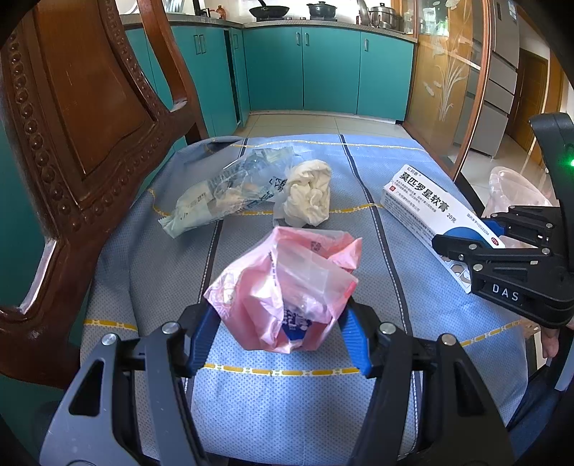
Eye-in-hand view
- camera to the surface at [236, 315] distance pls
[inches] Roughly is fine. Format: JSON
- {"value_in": 3}
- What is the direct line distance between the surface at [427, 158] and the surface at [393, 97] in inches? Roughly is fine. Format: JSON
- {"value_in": 59}
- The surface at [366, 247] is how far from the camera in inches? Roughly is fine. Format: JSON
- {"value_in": 7}
